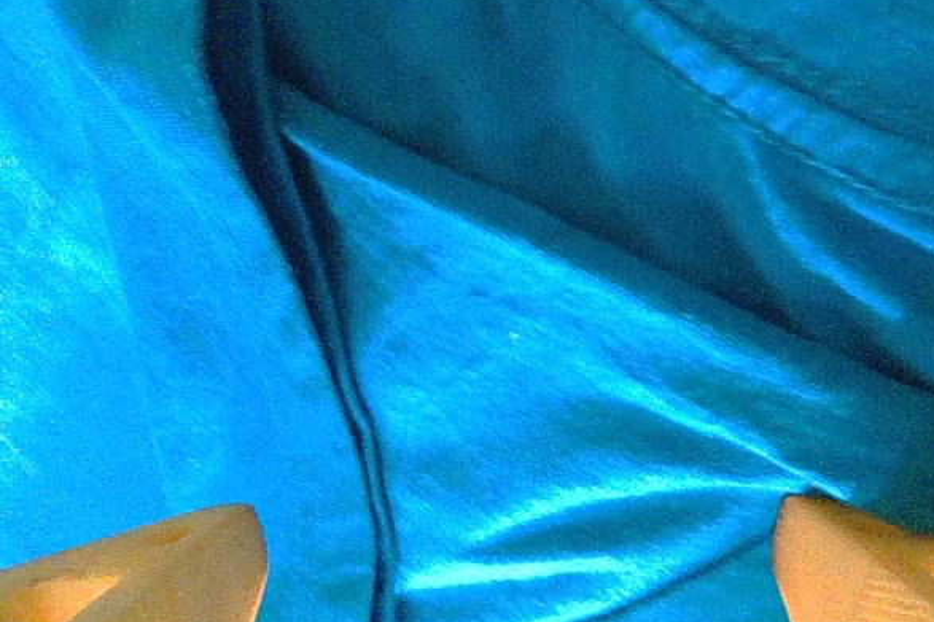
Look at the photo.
Query: Find the gripper displacement, left-right and up-down in the camera view, that aligns it with the cloth at (514, 248). Roughly is fine. Say it as you would aloud.
Result: Left by zero centimetres, up by four centimetres.
